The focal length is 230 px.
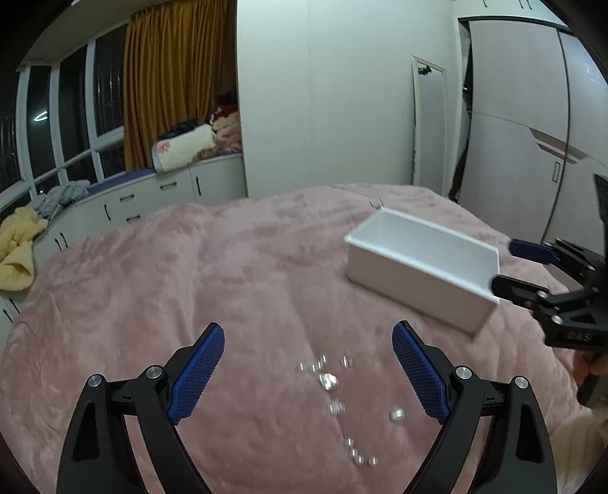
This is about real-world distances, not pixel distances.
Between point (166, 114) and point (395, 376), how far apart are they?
7.306 ft

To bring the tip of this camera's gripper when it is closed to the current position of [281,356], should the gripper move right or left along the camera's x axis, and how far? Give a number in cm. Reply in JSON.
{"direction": "left", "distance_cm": 3.5}

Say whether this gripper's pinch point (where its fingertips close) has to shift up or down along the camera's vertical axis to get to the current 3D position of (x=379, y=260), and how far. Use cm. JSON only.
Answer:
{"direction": "up", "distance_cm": 3.8}

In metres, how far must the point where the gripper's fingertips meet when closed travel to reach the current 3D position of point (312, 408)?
0.191

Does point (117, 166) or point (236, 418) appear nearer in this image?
point (236, 418)

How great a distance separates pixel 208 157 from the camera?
1343mm

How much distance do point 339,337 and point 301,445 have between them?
178 millimetres

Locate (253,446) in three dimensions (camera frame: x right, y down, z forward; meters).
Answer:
(-0.060, 0.210, 0.198)

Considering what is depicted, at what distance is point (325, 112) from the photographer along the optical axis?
3.760 ft

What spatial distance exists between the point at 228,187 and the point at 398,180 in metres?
1.225

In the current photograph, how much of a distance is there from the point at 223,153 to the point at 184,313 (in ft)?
4.475

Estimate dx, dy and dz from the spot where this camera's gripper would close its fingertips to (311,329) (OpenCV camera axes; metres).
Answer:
(0.008, 0.072, 0.227)

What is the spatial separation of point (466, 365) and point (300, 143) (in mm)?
1265

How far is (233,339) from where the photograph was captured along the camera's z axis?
0.322 metres

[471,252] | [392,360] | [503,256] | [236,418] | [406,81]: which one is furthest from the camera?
[406,81]

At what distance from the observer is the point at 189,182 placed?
138.3 centimetres

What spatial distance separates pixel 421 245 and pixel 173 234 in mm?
593

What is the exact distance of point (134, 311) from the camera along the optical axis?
30.8 centimetres

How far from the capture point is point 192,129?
1.242m

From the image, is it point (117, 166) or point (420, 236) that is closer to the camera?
point (420, 236)

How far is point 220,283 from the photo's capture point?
41.8cm

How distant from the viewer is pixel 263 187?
127.3 centimetres

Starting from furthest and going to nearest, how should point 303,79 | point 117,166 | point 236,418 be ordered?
point 117,166, point 303,79, point 236,418

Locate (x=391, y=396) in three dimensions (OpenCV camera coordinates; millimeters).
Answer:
(115, 182, 263)

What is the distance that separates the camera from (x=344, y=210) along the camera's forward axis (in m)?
0.672

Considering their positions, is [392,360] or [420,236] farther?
[420,236]

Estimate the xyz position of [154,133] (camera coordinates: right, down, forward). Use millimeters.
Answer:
(-1254, -1058, 1409)
